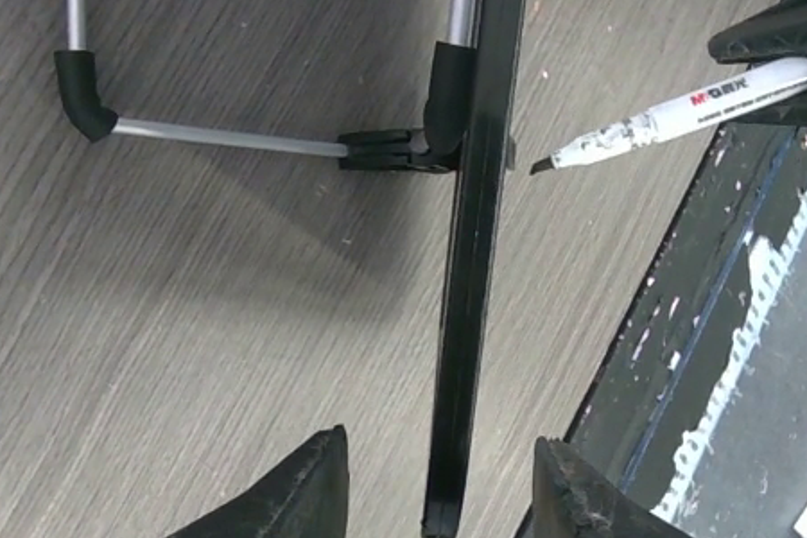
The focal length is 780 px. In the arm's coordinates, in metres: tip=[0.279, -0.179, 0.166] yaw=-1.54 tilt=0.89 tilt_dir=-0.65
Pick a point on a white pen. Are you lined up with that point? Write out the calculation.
White pen: at (784, 78)
Where the gripper would land if lowered straight down: (166, 329)
Gap right in the picture ≈ 0.116 m
Gap up in the picture ≈ 0.077 m
Picture right, in the arm's axes = (cos(yaw), sin(yaw)) = (cos(-1.54), sin(-1.54)) = (0.031, -1.000)
Picture up, in the arm's axes = (-sin(yaw), cos(yaw)) = (1.000, 0.031)
Move = gap right × picture right + gap up × picture up = 0.116 × (0.031, -1.000) + 0.077 × (1.000, 0.031) = (0.081, -0.114) m
New position = tip + move = (0.279, -0.179) + (0.081, -0.114) = (0.360, -0.293) m
Distance to move = √(0.081² + (-0.114)²) = 0.140 m
Lined up (within 0.02 m)? 0.140 ≥ 0.02, so no
